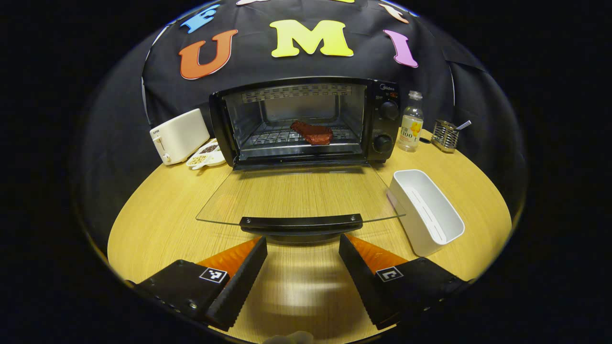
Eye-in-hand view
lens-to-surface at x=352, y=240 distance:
13 cm
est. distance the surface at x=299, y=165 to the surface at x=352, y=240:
18 cm
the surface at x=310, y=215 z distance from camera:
20 cm
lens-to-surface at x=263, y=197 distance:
24 cm
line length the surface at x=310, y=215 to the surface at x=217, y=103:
25 cm
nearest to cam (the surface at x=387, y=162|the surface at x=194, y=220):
the surface at x=194, y=220
